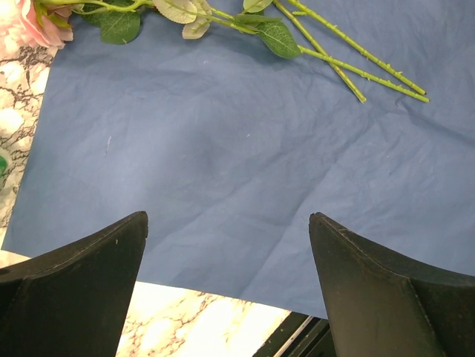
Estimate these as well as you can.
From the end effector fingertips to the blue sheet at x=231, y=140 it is 17 cm.
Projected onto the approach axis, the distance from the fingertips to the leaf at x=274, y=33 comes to 21 cm.
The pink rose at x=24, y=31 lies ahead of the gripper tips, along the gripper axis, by 15 cm.
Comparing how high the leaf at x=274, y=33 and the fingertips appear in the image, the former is higher.
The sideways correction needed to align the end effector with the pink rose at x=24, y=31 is 16 cm to the left.
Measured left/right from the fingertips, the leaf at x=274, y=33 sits 4 cm to the right.
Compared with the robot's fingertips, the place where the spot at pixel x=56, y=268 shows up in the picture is lower.
